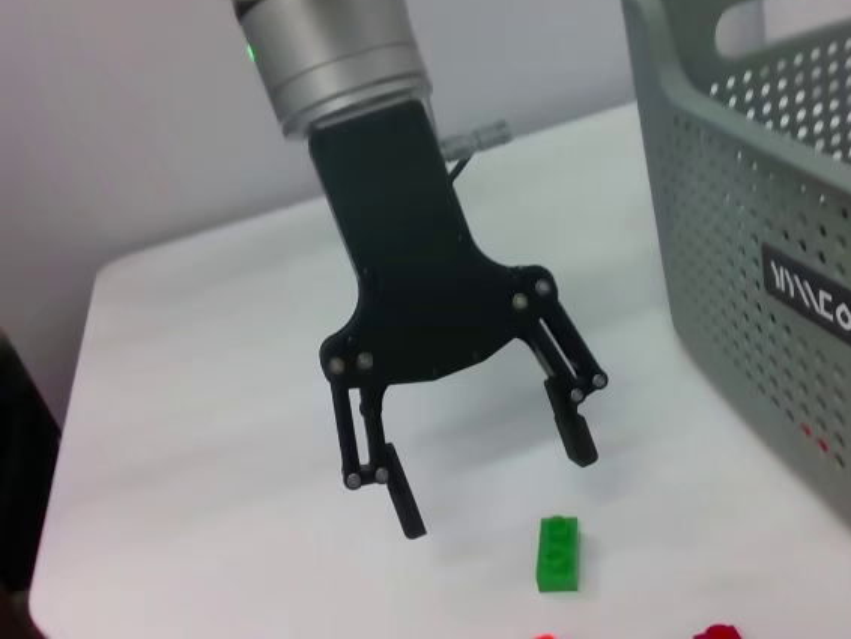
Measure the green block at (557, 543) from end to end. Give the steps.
Real size ≈ 3.2 cm
Edges: (557, 516), (557, 591)
Size in the image = 591 - 516 = 75 px
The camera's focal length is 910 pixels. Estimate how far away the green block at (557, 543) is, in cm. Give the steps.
Depth = focal length × real size / size in the image = 910 × 3.2 / 75 = 38.8 cm
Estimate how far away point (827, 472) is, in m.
0.352
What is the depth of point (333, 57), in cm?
30.7
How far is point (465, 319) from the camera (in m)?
0.336
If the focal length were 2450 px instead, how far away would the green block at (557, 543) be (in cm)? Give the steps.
Depth = focal length × real size / size in the image = 2450 × 3.2 / 75 = 104.5 cm
